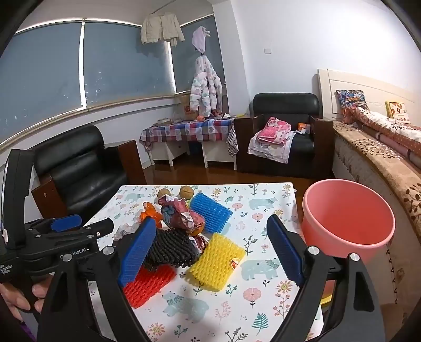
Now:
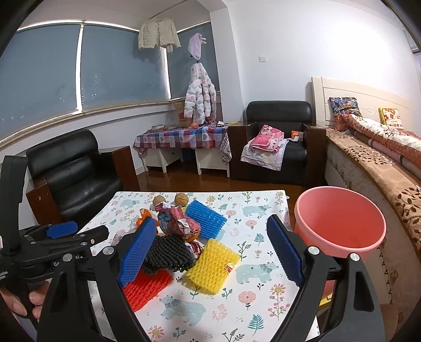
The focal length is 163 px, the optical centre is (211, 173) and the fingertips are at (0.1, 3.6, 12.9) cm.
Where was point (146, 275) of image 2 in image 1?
[148, 271]
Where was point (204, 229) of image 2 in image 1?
[209, 222]
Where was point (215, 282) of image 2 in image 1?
[219, 278]
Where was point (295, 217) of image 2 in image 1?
[303, 210]
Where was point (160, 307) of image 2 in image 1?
[162, 304]
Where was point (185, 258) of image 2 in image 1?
[188, 253]
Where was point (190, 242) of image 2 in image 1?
[194, 236]
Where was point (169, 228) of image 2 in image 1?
[172, 222]
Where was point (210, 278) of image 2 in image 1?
[214, 274]
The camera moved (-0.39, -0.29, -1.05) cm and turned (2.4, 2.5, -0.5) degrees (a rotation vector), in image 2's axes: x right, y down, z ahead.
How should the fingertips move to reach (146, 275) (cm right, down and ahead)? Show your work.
Match in image 1: (148, 271)
Lens distortion: too large to triangulate
Depth ≈ 19.3 cm
Right of the camera ≈ -9.6 cm
Down from the camera ≈ 15.2 cm
From the fingertips = (right, down, depth) − fingertips = (-9.6, 15.2, 19.3) − (0.1, 3.6, 12.9) = (-9.7, 11.6, 6.4) cm
Would the fingertips close on that exact spot? no
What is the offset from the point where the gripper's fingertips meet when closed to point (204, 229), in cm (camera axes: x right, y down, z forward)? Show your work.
Match in image 1: (209, 222)
Lens distortion: small
With the camera's turn undone = (209, 222) rotated by (-2.4, -2.5, 0.5) degrees = (201, 230)
Disparity in x = 201 − 204 = -3 px, too small to triangulate
Depth ≈ 29.1 cm
Right of the camera ≈ -1.3 cm
Down from the camera ≈ 10.4 cm
From the fingertips = (right, down, depth) − fingertips = (-1.3, 10.4, 29.1) − (0.1, 3.6, 12.9) = (-1.4, 6.8, 16.2) cm
Would the fingertips close on that exact spot? no
